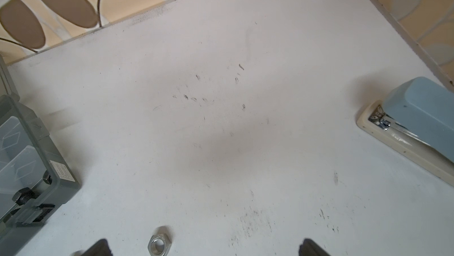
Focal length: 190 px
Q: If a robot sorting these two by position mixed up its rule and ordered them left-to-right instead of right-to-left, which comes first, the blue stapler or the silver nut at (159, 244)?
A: The silver nut.
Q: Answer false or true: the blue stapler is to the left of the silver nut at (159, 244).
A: False.
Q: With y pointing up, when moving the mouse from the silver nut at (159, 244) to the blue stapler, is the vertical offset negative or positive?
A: Positive.
